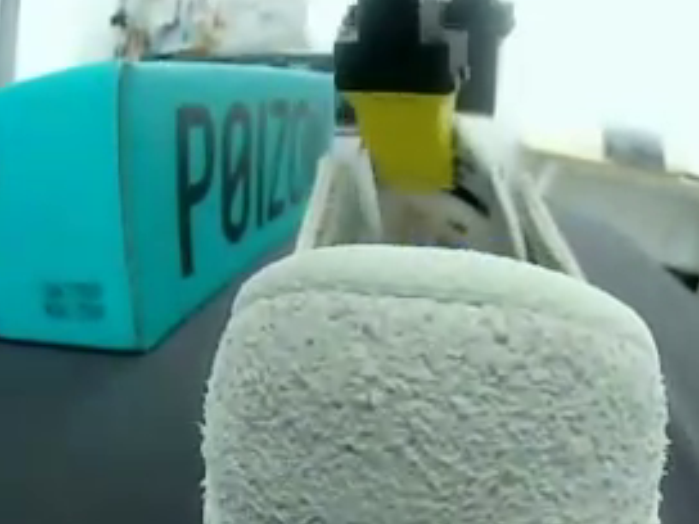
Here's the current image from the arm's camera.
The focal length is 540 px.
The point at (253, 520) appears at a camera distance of 0.06 m.
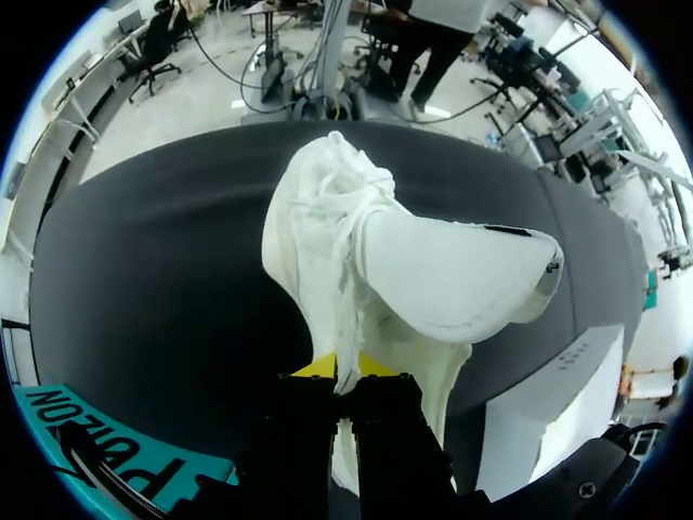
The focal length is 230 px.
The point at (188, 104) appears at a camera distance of 1.13 m.
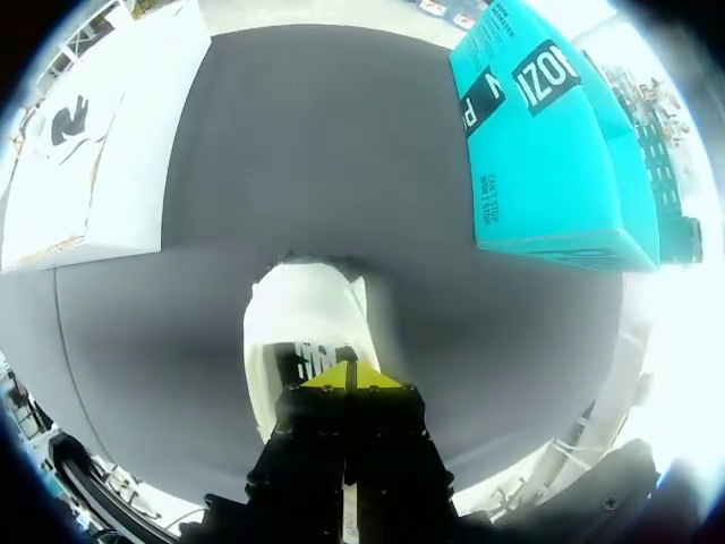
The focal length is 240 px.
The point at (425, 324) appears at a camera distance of 0.21 m.
